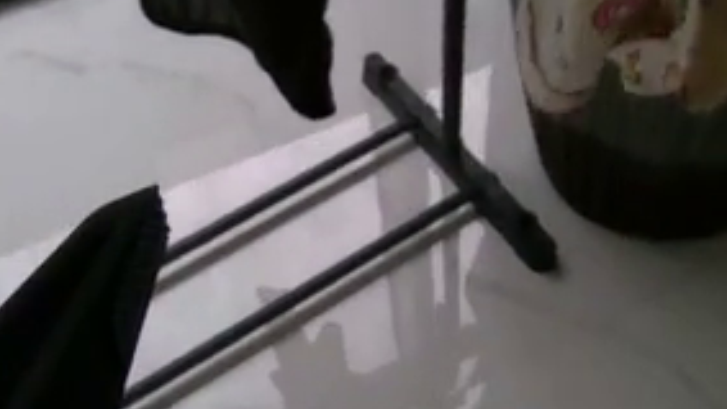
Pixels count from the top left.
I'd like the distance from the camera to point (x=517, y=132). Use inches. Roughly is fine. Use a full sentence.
Seen from the camera, point (x=517, y=132) lies at a depth of 45 inches.
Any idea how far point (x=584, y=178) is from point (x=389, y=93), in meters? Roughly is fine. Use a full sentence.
The real-world distance between point (x=584, y=178) and point (x=389, y=93) is approximately 0.31 meters.
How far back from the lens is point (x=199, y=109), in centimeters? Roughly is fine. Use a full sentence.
The range from the camera to point (x=199, y=109) is 120 centimeters.
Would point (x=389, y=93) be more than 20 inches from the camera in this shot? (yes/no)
Yes.
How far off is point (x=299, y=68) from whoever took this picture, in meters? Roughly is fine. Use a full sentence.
The depth of point (x=299, y=68) is 0.73 meters.
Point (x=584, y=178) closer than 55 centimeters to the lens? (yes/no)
No.
